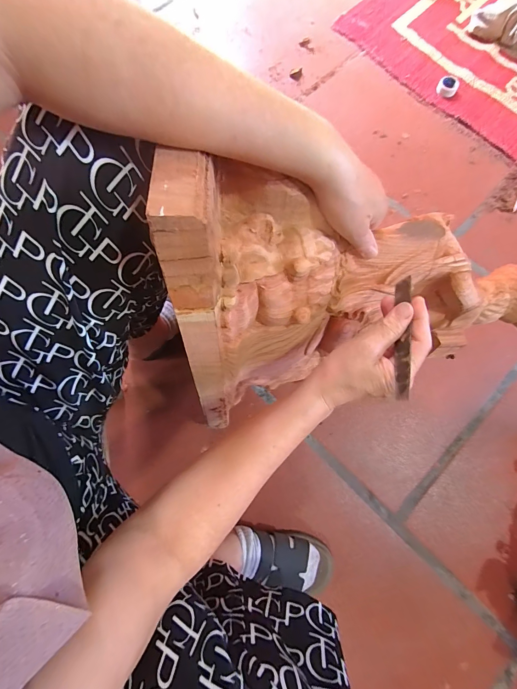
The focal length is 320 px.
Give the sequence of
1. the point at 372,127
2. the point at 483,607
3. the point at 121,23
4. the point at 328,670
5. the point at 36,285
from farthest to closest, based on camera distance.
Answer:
1. the point at 372,127
2. the point at 483,607
3. the point at 328,670
4. the point at 36,285
5. the point at 121,23

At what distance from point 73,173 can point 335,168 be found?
0.20 metres

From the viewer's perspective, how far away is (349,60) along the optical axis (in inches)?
33.16

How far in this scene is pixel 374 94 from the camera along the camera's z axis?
2.630 feet

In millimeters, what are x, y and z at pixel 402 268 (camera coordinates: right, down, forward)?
(157, -83, 343)

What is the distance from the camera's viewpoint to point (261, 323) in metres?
0.34

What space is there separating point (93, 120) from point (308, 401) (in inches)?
10.41

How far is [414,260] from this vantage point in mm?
337

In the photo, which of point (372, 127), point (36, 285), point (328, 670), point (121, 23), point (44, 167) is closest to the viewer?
point (121, 23)

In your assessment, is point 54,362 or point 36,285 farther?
point 54,362

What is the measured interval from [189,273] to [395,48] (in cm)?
104.6

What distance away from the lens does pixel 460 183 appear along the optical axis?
2.404 ft

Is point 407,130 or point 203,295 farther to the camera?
point 407,130

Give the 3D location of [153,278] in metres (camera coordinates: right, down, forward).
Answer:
(-0.109, -0.069, 0.327)

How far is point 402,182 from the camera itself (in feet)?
2.46

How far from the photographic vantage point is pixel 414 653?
1.669 feet

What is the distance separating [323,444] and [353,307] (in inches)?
13.17

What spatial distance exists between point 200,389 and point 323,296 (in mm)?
193

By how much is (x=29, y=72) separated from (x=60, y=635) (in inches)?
11.76

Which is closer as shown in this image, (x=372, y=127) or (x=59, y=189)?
(x=59, y=189)

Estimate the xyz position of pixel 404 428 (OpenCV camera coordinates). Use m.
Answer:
(0.282, 0.162, 0.606)

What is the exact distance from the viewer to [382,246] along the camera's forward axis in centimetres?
33.2

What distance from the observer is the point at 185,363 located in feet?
2.07
